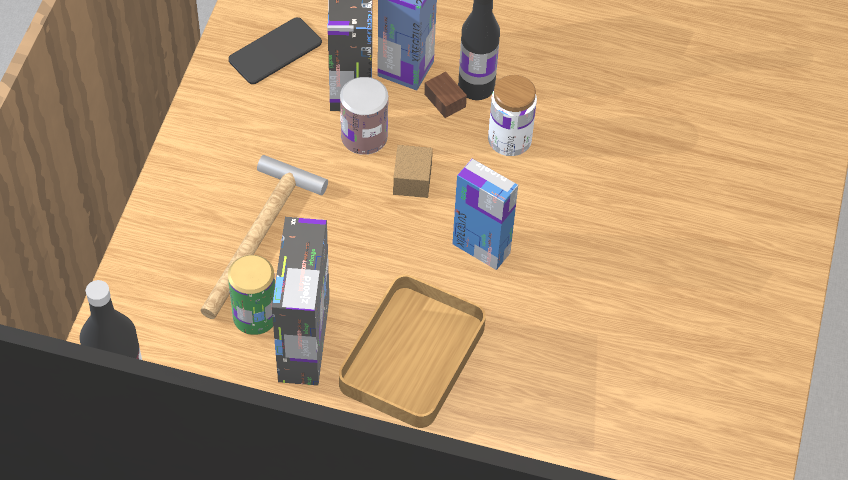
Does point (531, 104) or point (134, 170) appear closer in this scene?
point (531, 104)

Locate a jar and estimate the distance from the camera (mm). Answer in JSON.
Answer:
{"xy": [512, 115], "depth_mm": 2764}

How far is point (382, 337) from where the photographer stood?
8.734ft

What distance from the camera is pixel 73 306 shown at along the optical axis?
3.29 m

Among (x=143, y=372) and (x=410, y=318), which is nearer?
(x=143, y=372)

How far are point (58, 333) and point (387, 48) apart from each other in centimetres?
84.3

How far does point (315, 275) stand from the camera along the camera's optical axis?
2477mm

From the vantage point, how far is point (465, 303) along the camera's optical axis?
2668 millimetres

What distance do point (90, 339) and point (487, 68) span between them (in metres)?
0.81

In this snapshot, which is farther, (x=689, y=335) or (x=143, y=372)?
(x=689, y=335)

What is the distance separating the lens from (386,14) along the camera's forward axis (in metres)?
2.80

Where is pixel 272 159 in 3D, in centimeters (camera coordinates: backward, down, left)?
(-281.0, -12.5, 23.5)

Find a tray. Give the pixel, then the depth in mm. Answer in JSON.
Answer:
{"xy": [412, 351], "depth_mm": 2650}

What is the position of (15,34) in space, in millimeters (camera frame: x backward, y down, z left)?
(-4164, -472, 939)

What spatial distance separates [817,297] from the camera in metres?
2.72

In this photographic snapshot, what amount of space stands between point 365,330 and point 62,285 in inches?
31.12

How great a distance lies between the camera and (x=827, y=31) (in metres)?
3.02

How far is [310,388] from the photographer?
2615 millimetres

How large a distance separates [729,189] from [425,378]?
58.9 cm
